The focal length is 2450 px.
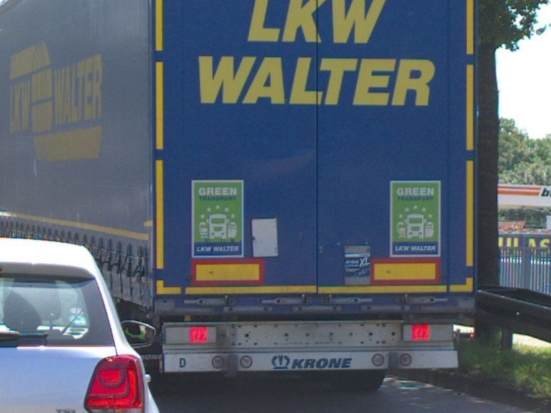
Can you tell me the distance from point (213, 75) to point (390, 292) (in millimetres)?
2128

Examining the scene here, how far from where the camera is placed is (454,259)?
18851 millimetres

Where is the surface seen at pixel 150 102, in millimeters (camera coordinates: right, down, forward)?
(-1010, -834, 19676)

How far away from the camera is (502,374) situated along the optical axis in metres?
21.3

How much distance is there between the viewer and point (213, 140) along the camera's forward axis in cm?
1845

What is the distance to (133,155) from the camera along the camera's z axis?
812 inches

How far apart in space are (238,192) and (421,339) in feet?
6.23

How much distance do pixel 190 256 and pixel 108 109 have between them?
4.11 m

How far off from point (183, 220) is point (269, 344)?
48.5 inches

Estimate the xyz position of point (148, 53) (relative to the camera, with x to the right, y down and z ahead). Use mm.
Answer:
(-1029, -1227, 19819)

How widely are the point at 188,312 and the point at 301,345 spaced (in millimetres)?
958

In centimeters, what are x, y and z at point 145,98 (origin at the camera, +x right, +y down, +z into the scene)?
(-102, -85, 1921)

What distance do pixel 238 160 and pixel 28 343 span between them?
30.3 ft

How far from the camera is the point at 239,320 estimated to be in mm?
18953

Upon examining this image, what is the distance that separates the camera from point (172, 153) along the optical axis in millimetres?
18098

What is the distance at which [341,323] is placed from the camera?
836 inches

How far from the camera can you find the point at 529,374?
20.9m

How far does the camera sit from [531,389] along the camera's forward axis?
20.2 m
